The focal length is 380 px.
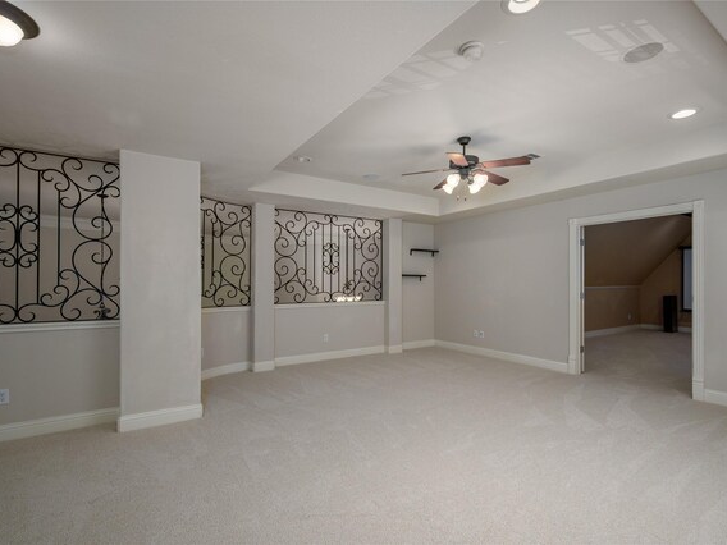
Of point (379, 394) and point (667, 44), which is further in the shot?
point (379, 394)

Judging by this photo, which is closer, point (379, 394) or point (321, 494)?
point (321, 494)

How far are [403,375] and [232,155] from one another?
3.39m

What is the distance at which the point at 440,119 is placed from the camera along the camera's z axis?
10.8 feet

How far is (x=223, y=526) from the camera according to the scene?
202 cm

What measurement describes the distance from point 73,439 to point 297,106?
3.19 m

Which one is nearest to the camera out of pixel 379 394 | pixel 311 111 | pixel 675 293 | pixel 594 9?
pixel 594 9

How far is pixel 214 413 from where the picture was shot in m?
3.69

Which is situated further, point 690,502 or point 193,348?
point 193,348

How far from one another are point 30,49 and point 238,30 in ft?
3.58

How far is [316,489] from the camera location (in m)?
2.37

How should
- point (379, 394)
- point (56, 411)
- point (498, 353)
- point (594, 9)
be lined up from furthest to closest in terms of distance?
point (498, 353) → point (379, 394) → point (56, 411) → point (594, 9)

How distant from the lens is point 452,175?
144 inches

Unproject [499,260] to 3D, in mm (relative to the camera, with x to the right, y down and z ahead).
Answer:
(2161, -192, 6097)

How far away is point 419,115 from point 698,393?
408 cm

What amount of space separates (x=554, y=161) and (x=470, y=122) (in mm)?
1716

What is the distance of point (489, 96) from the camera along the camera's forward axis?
2903mm

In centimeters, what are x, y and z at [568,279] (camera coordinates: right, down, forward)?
(278, 10, 522)

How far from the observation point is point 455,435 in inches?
124

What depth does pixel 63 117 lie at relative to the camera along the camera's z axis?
2.64m

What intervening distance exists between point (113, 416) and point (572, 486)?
384 centimetres

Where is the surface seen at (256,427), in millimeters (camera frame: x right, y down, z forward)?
(-933, 1357, 3339)

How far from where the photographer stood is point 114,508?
2.18 meters
